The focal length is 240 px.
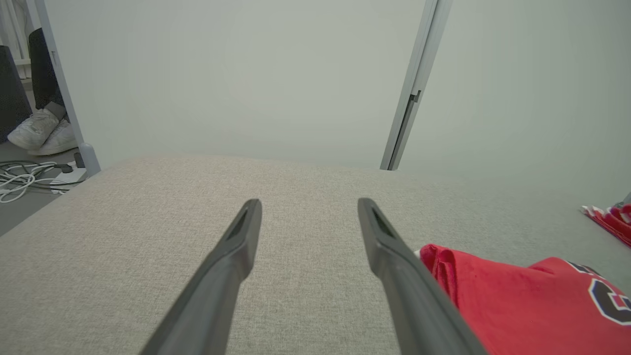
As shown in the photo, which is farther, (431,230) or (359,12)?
(359,12)

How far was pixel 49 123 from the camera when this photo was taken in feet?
3.97

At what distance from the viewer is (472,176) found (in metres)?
0.82

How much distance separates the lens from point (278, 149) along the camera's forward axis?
0.75m

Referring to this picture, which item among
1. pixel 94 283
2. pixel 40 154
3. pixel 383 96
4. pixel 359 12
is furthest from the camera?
pixel 40 154

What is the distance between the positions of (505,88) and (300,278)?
809 mm

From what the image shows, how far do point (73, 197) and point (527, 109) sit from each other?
3.561 feet

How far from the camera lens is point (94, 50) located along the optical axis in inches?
23.24

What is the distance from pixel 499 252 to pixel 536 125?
2.269 feet

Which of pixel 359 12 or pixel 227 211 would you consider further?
pixel 359 12

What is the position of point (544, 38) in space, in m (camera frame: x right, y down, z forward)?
(0.634, -0.367, 0.626)

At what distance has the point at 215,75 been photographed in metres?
0.65

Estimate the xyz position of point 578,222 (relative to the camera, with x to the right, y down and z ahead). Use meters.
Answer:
(0.470, 0.090, 0.405)

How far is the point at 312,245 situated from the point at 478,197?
0.33 meters

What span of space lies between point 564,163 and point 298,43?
967 millimetres

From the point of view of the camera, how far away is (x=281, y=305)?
21.2 cm

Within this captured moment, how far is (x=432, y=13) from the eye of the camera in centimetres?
60.6

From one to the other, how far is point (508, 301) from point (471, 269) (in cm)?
3.7

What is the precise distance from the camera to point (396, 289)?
0.07 meters

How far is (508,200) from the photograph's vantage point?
17.06 inches

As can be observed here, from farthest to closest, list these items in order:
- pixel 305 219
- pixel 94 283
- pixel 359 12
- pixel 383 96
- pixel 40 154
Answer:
pixel 40 154
pixel 383 96
pixel 359 12
pixel 305 219
pixel 94 283

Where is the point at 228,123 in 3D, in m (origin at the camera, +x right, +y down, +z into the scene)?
(-0.247, -0.142, 0.709)
